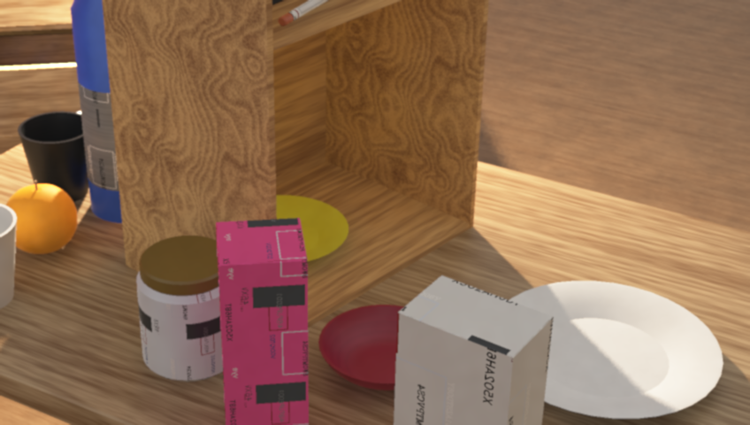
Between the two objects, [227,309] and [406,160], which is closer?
[227,309]

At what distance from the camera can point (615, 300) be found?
48.95 inches

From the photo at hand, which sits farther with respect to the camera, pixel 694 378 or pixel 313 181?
pixel 313 181

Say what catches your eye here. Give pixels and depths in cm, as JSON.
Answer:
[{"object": "cup", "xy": [57, 156], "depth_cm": 137.1}, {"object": "plate", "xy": [623, 350], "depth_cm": 118.5}]

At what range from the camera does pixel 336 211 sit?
1366 mm

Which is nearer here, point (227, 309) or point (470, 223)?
point (227, 309)

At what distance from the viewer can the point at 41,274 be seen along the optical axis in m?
1.286

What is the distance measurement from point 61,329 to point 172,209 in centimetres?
15.6

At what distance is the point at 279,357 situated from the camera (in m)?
1.006

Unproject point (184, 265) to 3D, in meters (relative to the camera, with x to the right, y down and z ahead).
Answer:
(-0.167, 0.046, 1.106)

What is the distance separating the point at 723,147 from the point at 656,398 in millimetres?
1962

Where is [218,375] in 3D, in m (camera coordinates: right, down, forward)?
(-0.142, 0.148, 1.145)

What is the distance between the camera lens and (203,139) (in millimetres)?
1136

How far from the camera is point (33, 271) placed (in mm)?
1290

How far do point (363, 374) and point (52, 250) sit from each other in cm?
37.3

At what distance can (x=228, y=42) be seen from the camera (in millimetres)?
1062

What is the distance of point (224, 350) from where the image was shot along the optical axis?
995 millimetres

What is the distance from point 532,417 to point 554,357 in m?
0.209
